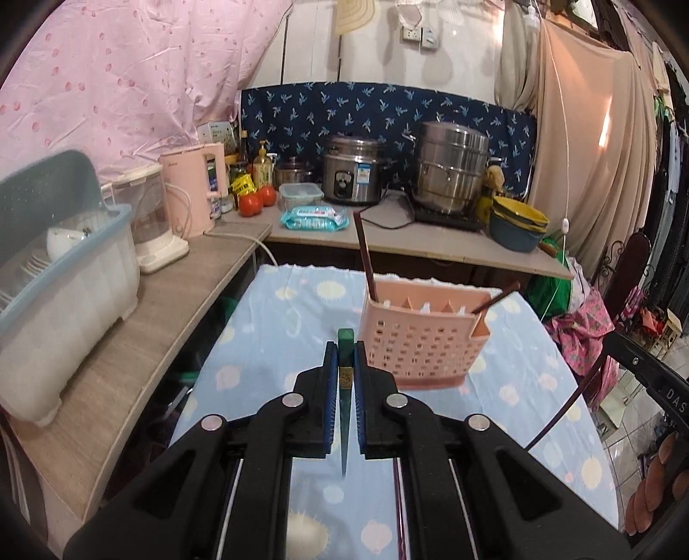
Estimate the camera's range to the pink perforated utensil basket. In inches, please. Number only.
12.8
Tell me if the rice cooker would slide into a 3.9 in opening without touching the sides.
No
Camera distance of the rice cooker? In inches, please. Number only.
34.7
